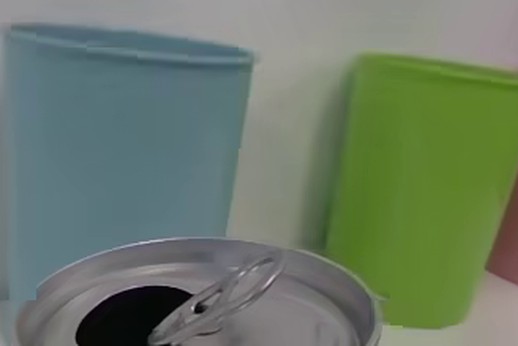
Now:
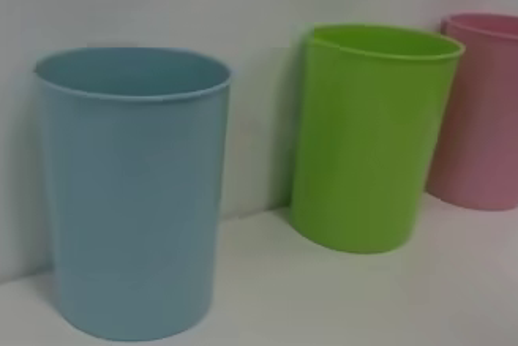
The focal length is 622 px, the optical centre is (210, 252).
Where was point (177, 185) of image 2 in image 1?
[164, 183]
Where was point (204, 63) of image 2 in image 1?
[224, 54]
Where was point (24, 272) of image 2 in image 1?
out of view
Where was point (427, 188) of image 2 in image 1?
[490, 264]
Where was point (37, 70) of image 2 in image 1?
[8, 27]
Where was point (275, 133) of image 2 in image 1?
[310, 172]
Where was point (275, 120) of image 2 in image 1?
[311, 156]
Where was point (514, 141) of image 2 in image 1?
out of view
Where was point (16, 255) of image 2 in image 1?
out of view
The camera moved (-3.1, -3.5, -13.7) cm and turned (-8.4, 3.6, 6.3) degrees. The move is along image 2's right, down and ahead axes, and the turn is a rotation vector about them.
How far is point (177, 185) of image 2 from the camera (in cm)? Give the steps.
Same point in image 1: (164, 183)
Lens distortion: small
With the camera's turn undone = (164, 183) rotated by (8.4, -3.6, -6.3) degrees = (110, 96)
Parallax in y = 96 − 185 = -89 px
Pixels from centre = 96 − 252 = -156 px
Depth = (focal length × move down − pixels from centre × move ahead) ÷ parallax = (622 × (-3.5) − (-156) × (-13.7)) ÷ (-89) = (-2177 − 2137.2) ÷ (-89) = -4314.2 ÷ (-89) = 48.5 cm
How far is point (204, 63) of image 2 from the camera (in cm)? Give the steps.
Same point in image 1: (224, 54)
Lens distortion: small
With the camera's turn undone = (224, 54) rotated by (8.4, -3.6, -6.3) degrees = (156, -51)
Parallax in y = -51 − 63 = -114 px
Pixels from centre = -51 − 252 = -303 px
Depth = (focal length × move down − pixels from centre × move ahead) ÷ parallax = (622 × (-3.5) − (-303) × (-13.7)) ÷ (-114) = (-2177 − 4151.1) ÷ (-114) = -6328.1 ÷ (-114) = 55.5 cm
